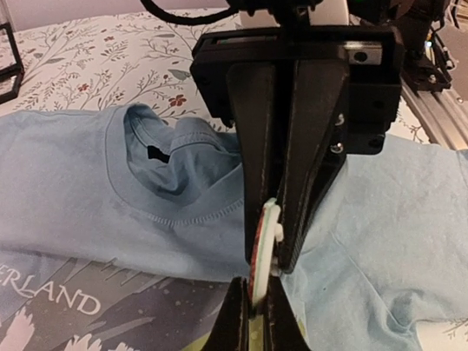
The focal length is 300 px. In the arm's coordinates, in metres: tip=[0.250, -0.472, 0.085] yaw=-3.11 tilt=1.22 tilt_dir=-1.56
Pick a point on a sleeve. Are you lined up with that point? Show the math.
Sleeve: pixel (431, 229)
Going straight down, the gripper lands at: (255, 288)
Offset right in the image ≈ 0.140 m
Offset up in the image ≈ 0.058 m
Image right, in the arm's axes = (cos(yaw), sin(yaw)) = (cos(-3.11), sin(-3.11)) = (-1.000, -0.032)
Image up, in the arm's axes = (-sin(yaw), cos(yaw)) = (0.032, -1.000)
Move = offset right × image right + offset up × image up = 0.140 × (-1.000, -0.032) + 0.058 × (0.032, -1.000) = (-0.138, -0.062) m
Target = tip + move = (0.250, -0.472) + (-0.138, -0.062) = (0.112, -0.534) m
Length of the move = √((-0.138)² + (-0.062)²) = 0.151 m
Lined up (within 0.02 m)? 0.151 ≥ 0.02, so no
